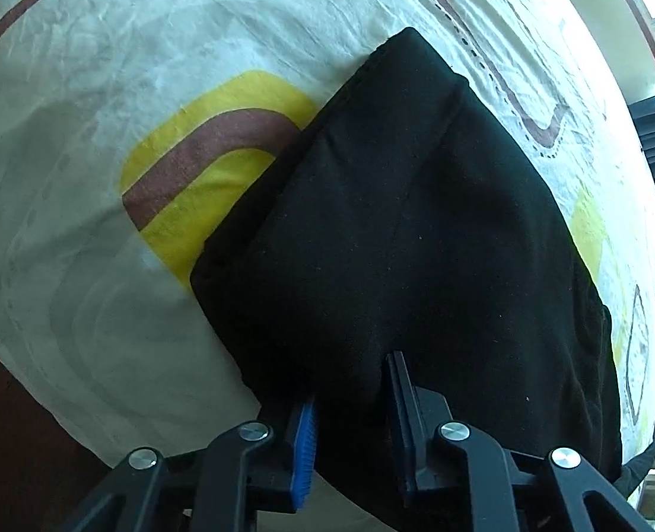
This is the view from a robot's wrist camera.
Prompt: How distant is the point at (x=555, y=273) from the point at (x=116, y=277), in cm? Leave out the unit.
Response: 21.9

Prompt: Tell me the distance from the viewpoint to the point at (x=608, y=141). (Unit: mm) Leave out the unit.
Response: 511

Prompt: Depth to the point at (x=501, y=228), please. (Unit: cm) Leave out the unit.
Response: 15.0

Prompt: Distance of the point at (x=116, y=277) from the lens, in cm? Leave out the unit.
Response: 10.4

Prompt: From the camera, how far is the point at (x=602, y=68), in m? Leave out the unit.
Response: 0.802

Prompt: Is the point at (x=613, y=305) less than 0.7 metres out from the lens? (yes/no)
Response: Yes.

